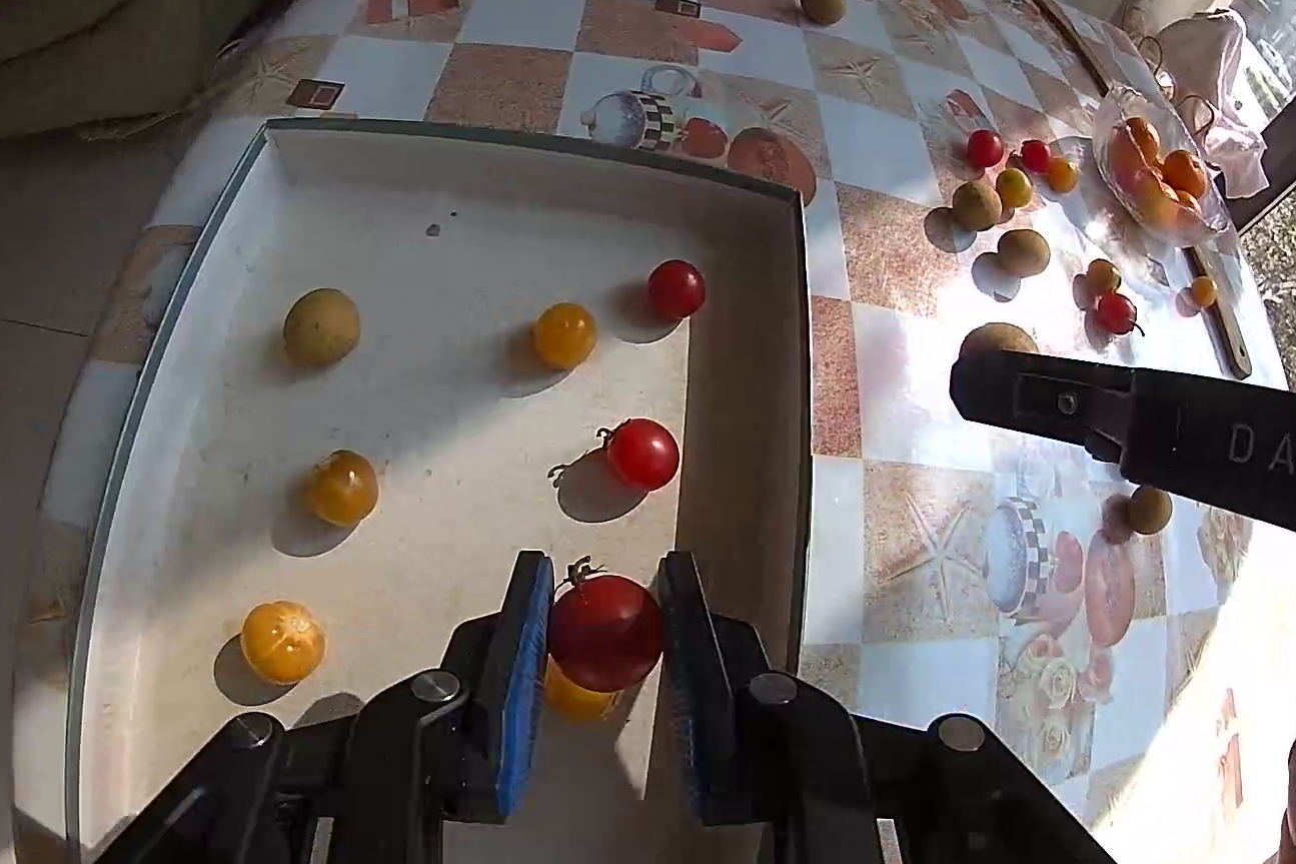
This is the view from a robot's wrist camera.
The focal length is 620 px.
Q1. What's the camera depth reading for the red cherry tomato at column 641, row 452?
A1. Approx. 0.180 metres

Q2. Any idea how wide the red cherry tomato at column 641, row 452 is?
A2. Approx. 0.020 metres

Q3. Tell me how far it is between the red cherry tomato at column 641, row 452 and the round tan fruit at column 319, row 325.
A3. Approx. 0.108 metres

